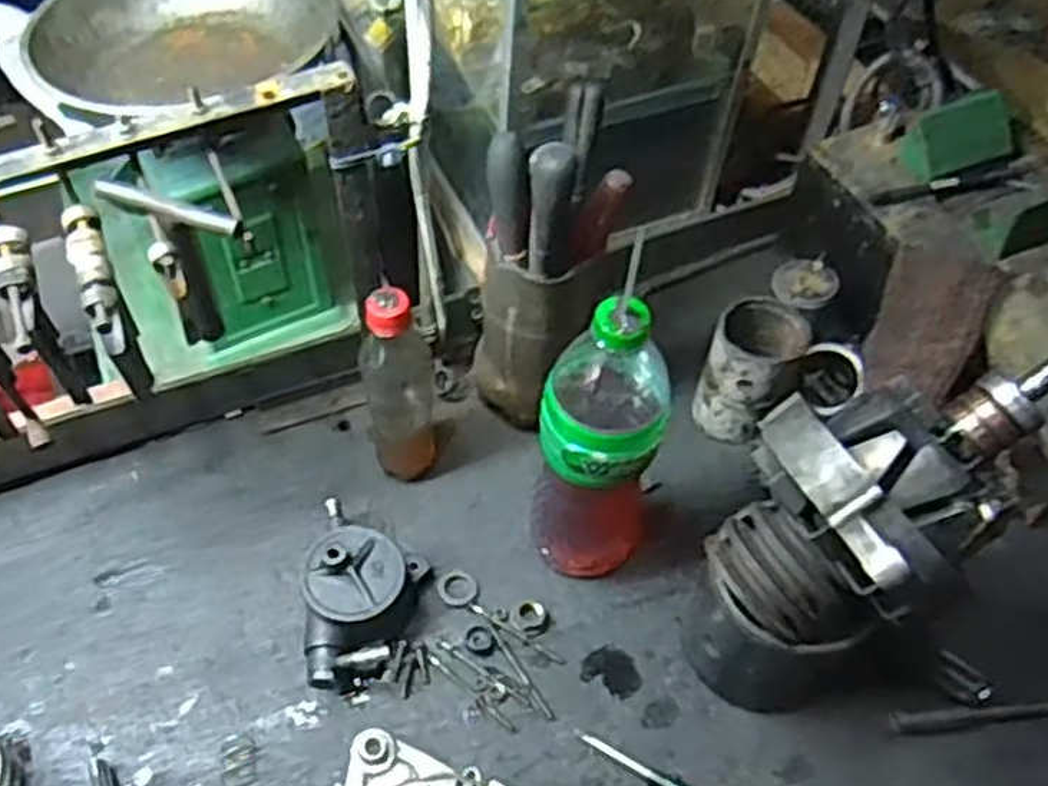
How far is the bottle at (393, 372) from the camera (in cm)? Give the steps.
Endpoints: (382, 285), (414, 482)
True size: about 15.5 cm
Size in the image = sqrt((414 - 382)^2 + (482 - 285)^2) = 200 px
Focal length: about 960 px
Distance from the camera = focal length * true size / size in the image = 960 * 15.5 / 200 = 74.4 cm
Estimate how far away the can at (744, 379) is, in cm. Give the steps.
Endpoints: (773, 298), (723, 443)
True size: about 12.5 cm
Size in the image = sqrt((773 - 723)^2 + (443 - 298)^2) = 153 px
Distance from the camera = focal length * true size / size in the image = 960 * 12.5 / 153 = 78.4 cm
